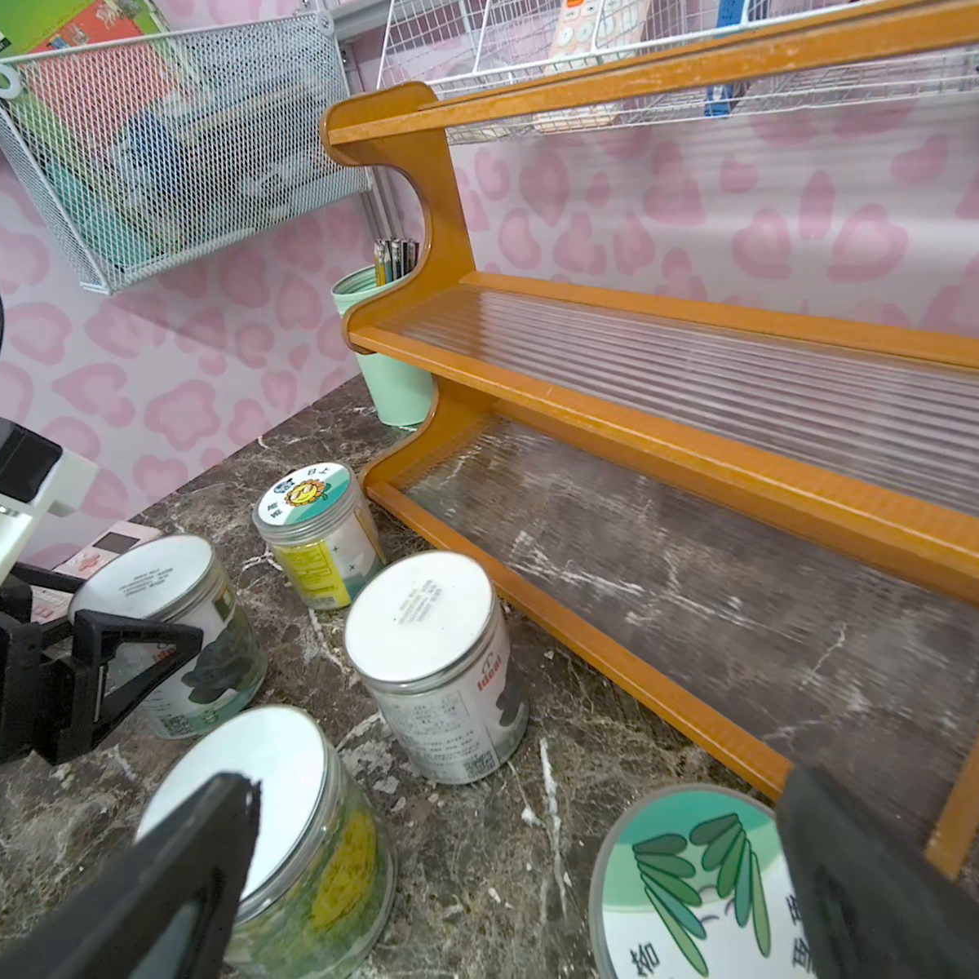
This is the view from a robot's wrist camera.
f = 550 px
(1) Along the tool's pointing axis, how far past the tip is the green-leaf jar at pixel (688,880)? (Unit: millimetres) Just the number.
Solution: 54
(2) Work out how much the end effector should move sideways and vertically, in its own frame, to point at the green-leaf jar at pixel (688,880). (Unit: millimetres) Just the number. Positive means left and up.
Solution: [-62, -113]
